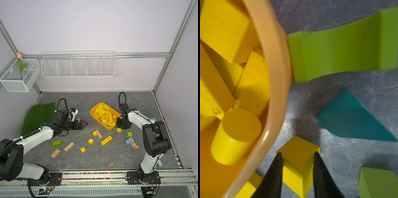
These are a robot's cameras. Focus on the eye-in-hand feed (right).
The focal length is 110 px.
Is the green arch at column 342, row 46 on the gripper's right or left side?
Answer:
Right.
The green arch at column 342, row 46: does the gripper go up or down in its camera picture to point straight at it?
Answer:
Up.
